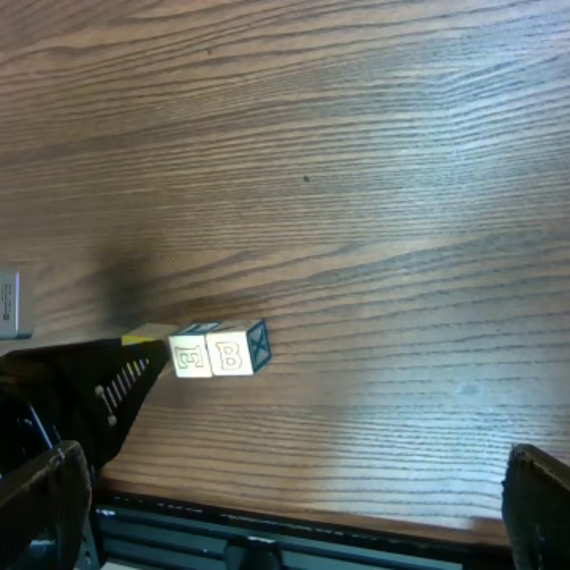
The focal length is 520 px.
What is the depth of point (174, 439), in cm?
41.1
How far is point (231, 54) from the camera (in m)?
0.321
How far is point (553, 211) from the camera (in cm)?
27.4
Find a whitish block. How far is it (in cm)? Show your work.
Position in the image: (239, 339)
Endpoints: (208, 350), (268, 346)
Apparent size = √((268 − 208)² + (350 − 346)²) = 60 px
True size ≈ 4.0 cm
Depth = focal length × true size / apparent size = 520 × 4.0 / 60 = 34.7 cm
